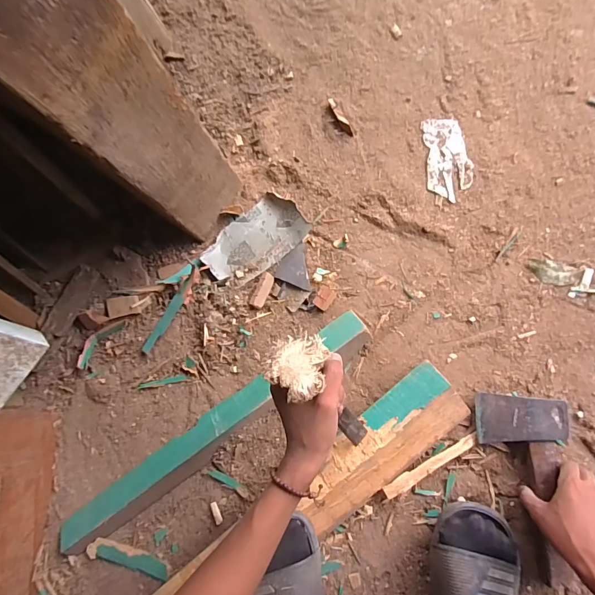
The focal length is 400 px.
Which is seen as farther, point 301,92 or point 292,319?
point 301,92

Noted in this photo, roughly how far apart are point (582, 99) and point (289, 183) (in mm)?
444

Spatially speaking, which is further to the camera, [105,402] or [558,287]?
[105,402]

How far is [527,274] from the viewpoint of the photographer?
0.567 metres

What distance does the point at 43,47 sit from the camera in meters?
0.328

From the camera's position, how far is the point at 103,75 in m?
0.377

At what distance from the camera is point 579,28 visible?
61.9 cm

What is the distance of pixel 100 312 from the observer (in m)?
0.655

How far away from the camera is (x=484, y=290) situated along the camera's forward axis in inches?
22.56

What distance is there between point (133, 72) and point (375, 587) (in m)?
0.672

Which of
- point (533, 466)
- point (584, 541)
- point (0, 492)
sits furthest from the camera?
point (0, 492)

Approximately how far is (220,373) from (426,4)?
663 mm

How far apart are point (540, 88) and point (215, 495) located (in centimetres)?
77.6

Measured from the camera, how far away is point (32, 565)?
585 mm

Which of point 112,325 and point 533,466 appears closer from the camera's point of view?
point 533,466

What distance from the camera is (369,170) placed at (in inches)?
25.39

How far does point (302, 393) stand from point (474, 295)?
35.3 cm

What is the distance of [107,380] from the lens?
0.651 metres

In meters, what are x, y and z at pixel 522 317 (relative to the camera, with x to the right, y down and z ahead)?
(0.322, 0.032, 0.555)

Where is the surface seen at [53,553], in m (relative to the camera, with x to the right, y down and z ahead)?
(-0.379, 0.404, 0.593)

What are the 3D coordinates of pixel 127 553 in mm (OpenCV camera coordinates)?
(-257, 392, 572)

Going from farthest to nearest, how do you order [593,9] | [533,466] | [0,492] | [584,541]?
1. [593,9]
2. [0,492]
3. [533,466]
4. [584,541]

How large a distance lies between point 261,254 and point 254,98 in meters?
0.268
